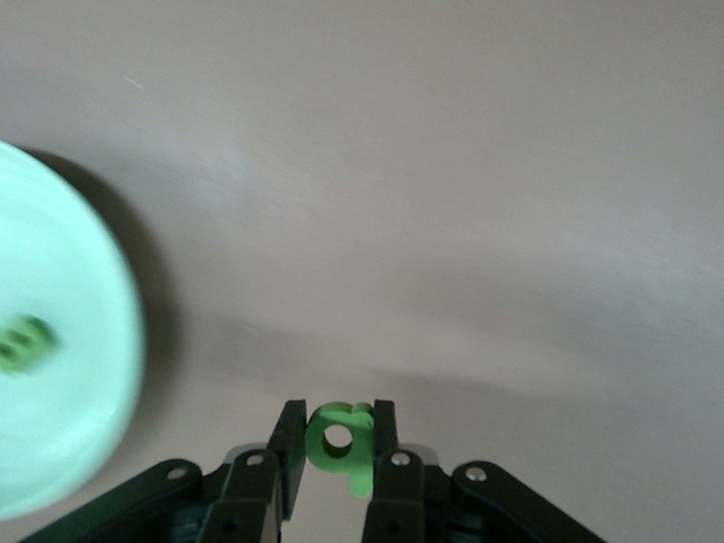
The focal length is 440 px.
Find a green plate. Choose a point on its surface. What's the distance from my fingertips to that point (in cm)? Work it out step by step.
Where the fingertips would meet: at (338, 442), depth ≈ 16.4 cm
Green plate: at (66, 406), depth ≈ 23.7 cm
Ahead = object depth − fingertip depth = 23.7 − 16.4 = 7.3 cm
Right of the fingertips ≈ -15.3 cm
Down from the fingertips ≈ 0.9 cm
Straight-line distance = √(ahead² + right² + down²) = √(7.3² + (-15.3)² + 0.9²) = 17.0 cm
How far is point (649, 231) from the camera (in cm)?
21.5
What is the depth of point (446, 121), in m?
0.215
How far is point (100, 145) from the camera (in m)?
0.226
